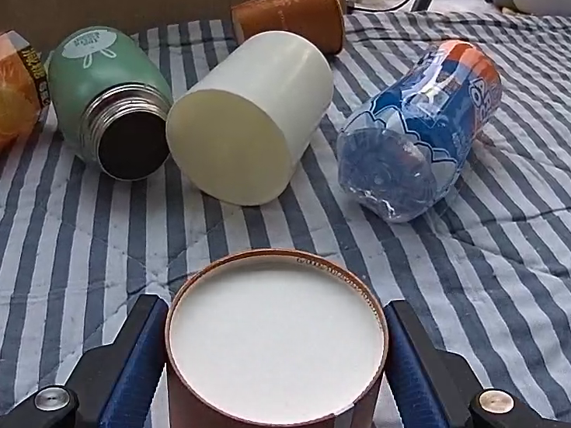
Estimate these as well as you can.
After mirroring the image top-to-bottom, is the blue bottle at (403,149) on the left or right side?
right
If this photo were rotated 180 degrees, would the blue bottle at (403,149) end up right of centre?
no
